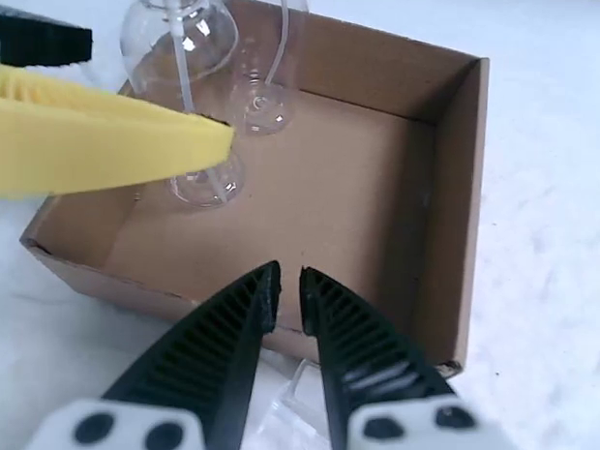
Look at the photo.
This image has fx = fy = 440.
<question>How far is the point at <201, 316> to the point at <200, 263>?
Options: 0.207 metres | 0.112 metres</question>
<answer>0.112 metres</answer>
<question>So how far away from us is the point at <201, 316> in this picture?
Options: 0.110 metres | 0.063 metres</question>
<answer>0.110 metres</answer>
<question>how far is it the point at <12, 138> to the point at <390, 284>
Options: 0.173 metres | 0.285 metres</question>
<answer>0.173 metres</answer>
